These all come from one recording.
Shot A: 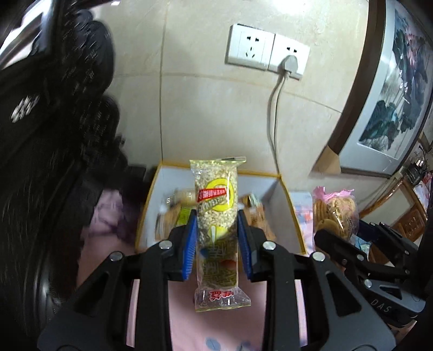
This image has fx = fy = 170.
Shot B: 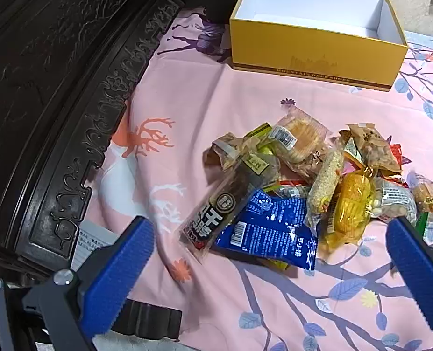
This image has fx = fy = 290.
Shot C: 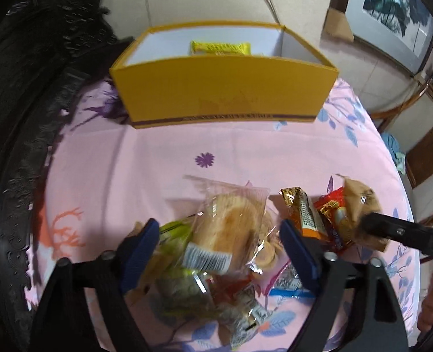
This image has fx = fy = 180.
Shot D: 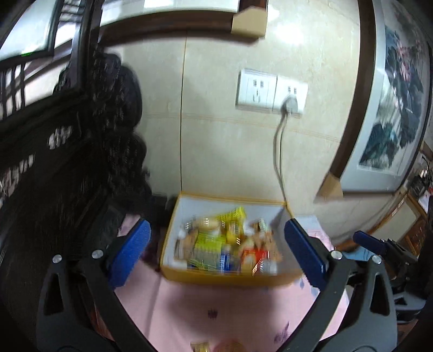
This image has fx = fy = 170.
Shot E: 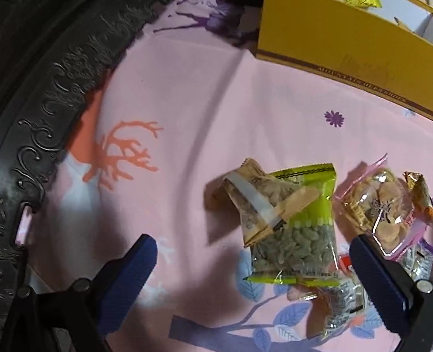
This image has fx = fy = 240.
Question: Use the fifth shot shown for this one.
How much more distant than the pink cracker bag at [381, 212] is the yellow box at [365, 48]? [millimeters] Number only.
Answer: 35

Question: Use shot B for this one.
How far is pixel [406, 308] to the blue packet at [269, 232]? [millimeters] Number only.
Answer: 227

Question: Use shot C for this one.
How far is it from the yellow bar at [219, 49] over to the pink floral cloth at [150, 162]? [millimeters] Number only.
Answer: 292

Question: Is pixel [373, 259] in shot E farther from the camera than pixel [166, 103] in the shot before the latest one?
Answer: No

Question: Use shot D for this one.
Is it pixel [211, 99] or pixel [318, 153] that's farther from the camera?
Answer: pixel [318, 153]

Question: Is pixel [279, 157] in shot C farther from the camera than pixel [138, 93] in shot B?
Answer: No

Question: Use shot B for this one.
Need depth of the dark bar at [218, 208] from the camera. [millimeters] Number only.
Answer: 357

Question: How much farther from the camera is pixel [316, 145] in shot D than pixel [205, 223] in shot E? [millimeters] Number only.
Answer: 198

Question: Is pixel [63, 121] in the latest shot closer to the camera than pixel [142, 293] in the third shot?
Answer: No

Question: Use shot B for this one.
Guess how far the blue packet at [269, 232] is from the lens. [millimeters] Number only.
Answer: 338

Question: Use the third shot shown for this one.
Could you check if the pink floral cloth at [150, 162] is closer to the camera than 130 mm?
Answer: No

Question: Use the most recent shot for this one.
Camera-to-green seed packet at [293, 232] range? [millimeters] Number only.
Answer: 181

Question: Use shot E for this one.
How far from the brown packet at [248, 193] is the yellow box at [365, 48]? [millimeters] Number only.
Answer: 232

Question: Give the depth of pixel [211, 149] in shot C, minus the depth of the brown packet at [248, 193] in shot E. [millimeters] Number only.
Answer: 82

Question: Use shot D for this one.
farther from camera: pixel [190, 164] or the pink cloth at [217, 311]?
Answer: pixel [190, 164]

